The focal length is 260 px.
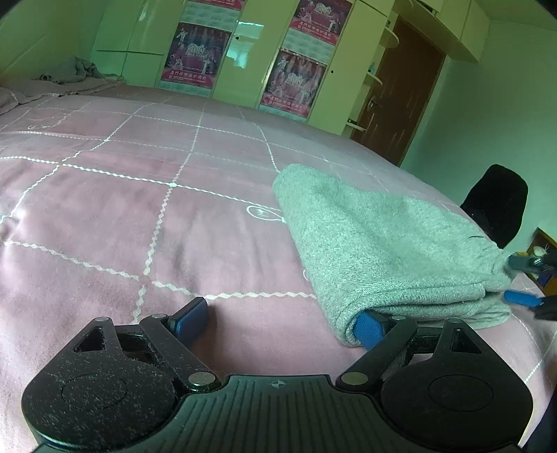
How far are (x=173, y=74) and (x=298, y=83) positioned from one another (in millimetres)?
991

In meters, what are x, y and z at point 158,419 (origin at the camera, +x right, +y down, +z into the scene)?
(-0.026, 0.040, 0.043)

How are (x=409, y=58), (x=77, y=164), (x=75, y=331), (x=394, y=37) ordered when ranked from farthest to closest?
(x=409, y=58)
(x=394, y=37)
(x=77, y=164)
(x=75, y=331)

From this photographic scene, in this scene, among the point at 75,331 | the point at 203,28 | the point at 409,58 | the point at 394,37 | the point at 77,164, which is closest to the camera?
the point at 75,331

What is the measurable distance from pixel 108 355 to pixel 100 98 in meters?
0.910

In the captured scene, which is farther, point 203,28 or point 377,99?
point 377,99

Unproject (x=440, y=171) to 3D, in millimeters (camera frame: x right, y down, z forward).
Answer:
(1935, -797, 2628)

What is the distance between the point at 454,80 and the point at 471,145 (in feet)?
3.262

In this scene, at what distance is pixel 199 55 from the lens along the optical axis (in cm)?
153.4

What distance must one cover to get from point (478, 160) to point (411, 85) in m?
1.217

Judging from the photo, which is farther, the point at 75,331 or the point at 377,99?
the point at 377,99

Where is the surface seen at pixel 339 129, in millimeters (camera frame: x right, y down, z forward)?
(552, -986, 2181)

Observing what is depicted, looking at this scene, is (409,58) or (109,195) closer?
(109,195)

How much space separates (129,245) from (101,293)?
0.056 metres

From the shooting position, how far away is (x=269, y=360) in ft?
0.471

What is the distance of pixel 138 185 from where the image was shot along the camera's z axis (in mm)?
266

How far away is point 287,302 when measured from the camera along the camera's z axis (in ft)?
0.633

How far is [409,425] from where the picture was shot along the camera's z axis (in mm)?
40

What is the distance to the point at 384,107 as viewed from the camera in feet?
8.586

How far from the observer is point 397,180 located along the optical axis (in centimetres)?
83.0

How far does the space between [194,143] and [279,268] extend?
1.230 feet

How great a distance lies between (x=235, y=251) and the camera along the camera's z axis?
8.88 inches

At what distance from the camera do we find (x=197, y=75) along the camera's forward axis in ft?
5.323
